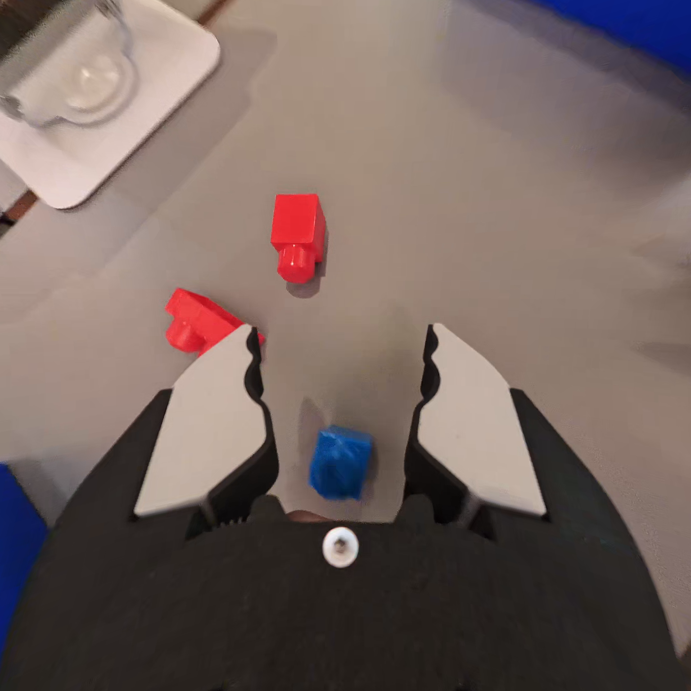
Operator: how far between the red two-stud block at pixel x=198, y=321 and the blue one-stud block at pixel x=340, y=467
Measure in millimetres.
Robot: 135 millimetres
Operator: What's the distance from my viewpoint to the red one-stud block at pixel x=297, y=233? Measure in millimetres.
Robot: 203 millimetres
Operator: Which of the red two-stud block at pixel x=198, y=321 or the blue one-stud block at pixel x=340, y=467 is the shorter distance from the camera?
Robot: the blue one-stud block
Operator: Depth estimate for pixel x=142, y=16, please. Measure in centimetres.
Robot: 29.8 centimetres
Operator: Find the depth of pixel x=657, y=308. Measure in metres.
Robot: 0.193 metres
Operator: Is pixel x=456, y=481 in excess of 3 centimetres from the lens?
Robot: yep
